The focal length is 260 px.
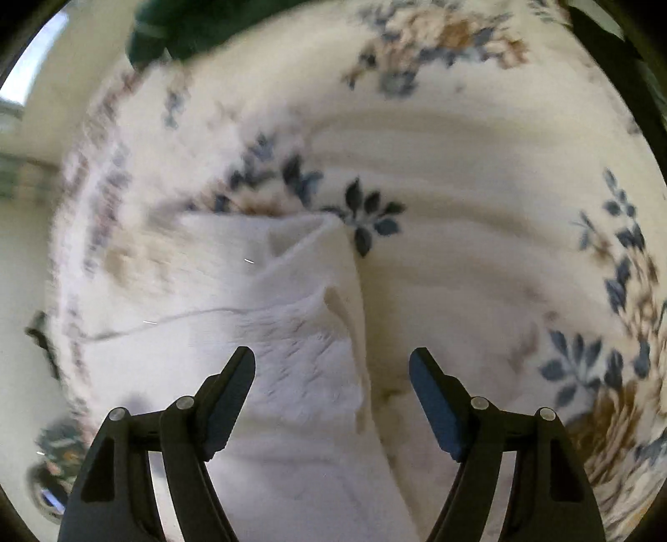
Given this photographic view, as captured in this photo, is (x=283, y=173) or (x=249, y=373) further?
(x=283, y=173)

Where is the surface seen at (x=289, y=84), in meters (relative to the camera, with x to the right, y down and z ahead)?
(-0.033, -0.159, 0.160)

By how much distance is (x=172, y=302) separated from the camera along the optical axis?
18.3 cm

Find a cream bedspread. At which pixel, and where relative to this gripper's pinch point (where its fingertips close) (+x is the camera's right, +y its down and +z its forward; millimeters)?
(479, 233), offset (86, -64, 1)

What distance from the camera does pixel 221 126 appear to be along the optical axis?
0.573 ft

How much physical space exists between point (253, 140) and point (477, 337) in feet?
0.674

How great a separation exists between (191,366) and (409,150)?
8.81 inches

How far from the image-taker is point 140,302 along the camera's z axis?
0.196m

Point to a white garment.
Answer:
[291, 341]

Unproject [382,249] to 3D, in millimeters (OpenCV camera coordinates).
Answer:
(31, -18, 147)

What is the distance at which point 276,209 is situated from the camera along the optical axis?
16.5cm

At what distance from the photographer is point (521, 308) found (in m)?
0.123

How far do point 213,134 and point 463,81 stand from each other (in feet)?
0.672

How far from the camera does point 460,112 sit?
0.417 ft

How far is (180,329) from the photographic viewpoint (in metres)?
0.181

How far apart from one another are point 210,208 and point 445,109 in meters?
0.185

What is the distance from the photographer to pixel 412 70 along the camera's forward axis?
0.135m

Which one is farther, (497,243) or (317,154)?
(317,154)

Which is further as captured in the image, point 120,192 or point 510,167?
point 120,192
